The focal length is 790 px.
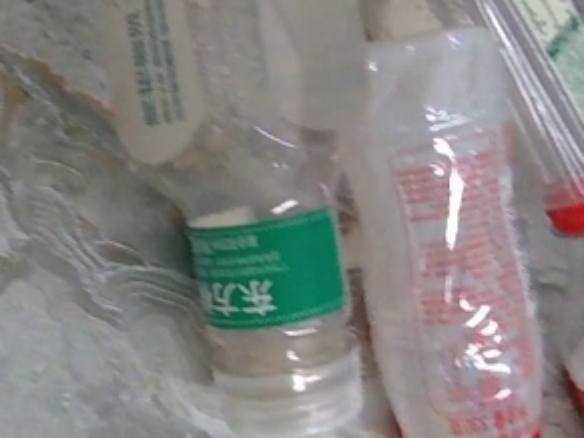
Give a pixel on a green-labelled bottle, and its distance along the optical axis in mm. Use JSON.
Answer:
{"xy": [271, 294], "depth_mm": 203}

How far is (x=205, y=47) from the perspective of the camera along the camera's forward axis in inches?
7.20

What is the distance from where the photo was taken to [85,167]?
8.63 inches

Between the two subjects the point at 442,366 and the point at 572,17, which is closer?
the point at 442,366

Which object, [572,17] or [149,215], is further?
[572,17]

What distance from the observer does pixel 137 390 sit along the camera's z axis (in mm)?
227

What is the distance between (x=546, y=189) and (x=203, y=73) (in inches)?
6.06

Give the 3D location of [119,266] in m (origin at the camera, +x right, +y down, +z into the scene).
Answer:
(-0.049, 0.013, 0.225)

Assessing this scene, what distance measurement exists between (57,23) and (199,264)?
3.11 inches

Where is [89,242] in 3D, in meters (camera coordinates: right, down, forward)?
(-0.057, 0.006, 0.219)

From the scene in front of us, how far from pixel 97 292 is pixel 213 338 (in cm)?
3.5

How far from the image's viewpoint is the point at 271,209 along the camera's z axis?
0.201 m

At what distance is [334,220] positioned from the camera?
0.215 meters

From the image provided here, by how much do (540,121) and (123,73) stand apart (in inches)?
5.79

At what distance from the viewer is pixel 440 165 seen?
0.763ft

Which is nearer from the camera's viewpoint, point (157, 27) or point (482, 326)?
point (157, 27)

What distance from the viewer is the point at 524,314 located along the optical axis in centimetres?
24.9

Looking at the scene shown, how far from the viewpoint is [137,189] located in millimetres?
230
